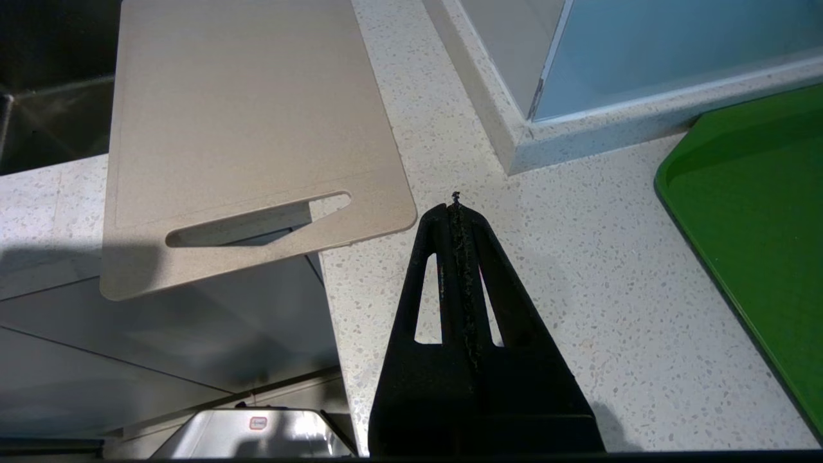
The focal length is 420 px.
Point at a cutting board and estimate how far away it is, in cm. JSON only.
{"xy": [253, 130], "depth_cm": 38.1}
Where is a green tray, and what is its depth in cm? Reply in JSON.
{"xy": [738, 181], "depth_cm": 34.2}
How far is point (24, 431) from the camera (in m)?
0.772
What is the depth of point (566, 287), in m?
0.304
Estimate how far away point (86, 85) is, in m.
0.713
